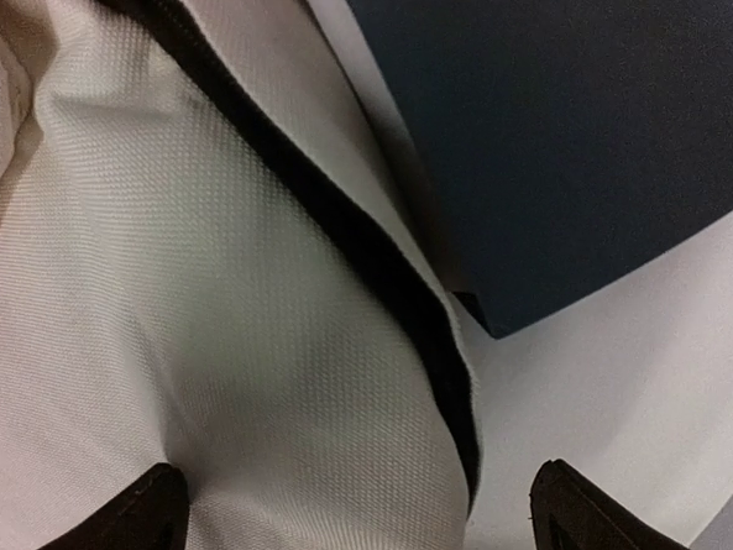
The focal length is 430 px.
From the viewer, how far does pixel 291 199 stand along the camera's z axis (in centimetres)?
7.0

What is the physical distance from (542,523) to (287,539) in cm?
6.3

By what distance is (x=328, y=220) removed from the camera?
7.0 cm

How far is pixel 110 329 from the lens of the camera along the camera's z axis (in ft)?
0.269

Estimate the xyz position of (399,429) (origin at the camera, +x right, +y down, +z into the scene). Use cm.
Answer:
(0.6, 2.8, 7.4)

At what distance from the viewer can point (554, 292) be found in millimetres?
75

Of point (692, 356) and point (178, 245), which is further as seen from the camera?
point (692, 356)

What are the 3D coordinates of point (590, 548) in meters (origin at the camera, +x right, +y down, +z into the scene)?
(0.046, 0.056, 0.067)

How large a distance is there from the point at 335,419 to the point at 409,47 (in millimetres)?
67

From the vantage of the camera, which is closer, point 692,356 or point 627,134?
point 627,134

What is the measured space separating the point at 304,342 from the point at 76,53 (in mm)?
71

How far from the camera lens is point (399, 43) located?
65 mm

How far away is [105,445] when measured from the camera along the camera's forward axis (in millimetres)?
92

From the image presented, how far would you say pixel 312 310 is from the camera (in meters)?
0.071

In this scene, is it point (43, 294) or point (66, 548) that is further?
point (43, 294)

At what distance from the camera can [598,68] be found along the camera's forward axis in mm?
66

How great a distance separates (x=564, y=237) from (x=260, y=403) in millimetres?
65

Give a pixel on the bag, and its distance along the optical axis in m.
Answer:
(224, 349), 0.076 m
